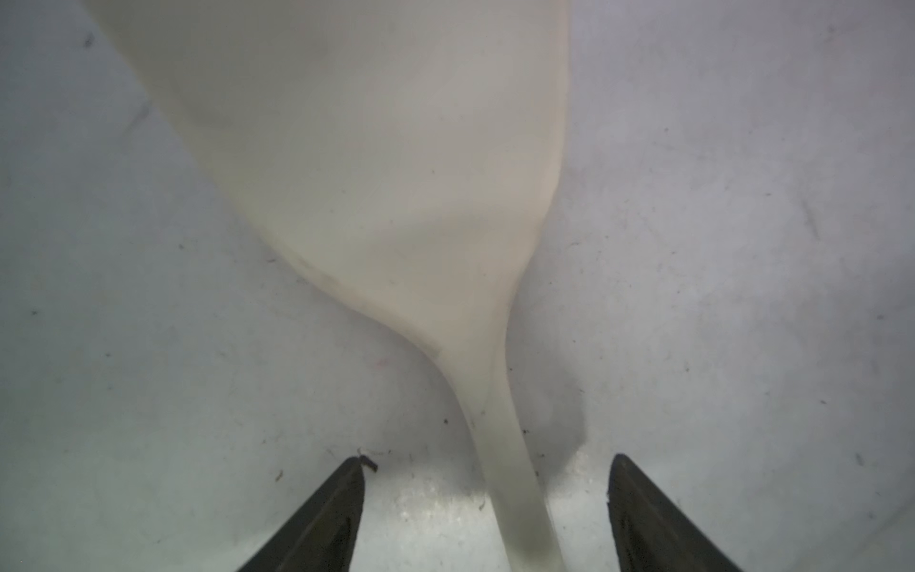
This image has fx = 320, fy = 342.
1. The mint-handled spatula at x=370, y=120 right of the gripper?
No.
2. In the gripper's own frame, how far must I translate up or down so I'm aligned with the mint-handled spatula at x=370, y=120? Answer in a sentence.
The up/down move of the end effector in its own frame that lines it up with the mint-handled spatula at x=370, y=120 is 87 millimeters up.
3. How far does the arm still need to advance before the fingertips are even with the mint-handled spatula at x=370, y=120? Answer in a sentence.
The gripper's remaining advance to be level with the mint-handled spatula at x=370, y=120 is 40 millimeters.
